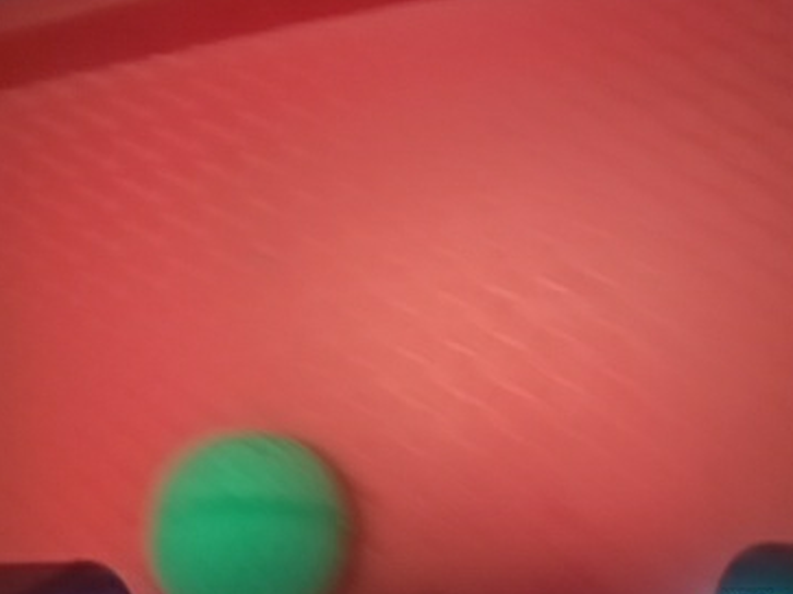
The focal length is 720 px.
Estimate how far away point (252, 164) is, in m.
0.186
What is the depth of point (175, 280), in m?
0.187
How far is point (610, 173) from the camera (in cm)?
17.4
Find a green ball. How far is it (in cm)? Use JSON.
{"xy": [250, 507], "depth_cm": 13.5}
